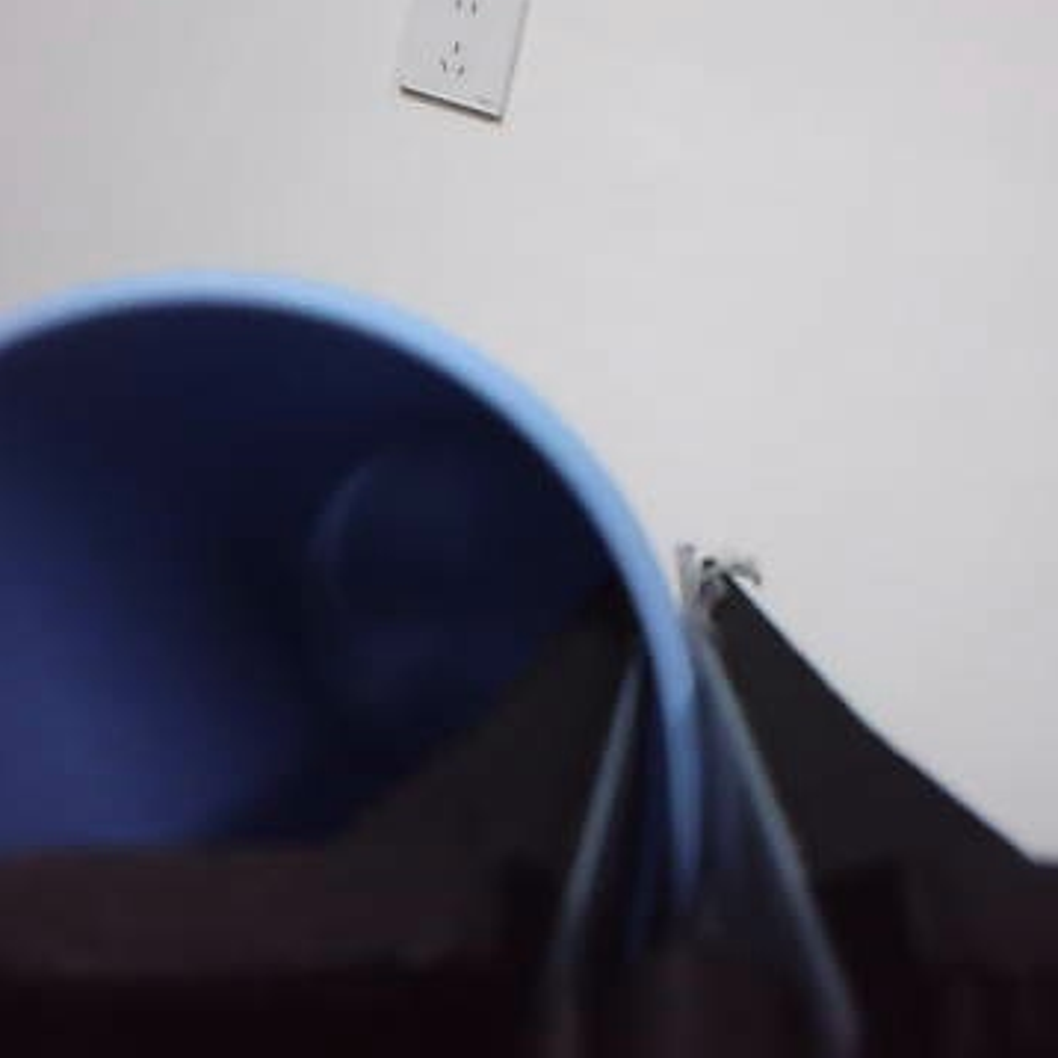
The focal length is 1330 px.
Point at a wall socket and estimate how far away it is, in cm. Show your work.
Pixel: (462, 39)
Edge pixels: (403, 28), (517, 57)
Apparent size = sqrt((517 - 403)^2 + (57 - 28)^2) = 118 px
Actual size ≈ 8.5 cm
Distance = focal length * actual size / apparent size = 1330 * 8.5 / 118 = 95.8 cm
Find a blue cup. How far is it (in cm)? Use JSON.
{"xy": [155, 613], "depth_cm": 17.3}
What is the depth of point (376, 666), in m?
0.208
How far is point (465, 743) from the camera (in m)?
0.094
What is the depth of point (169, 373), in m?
0.150
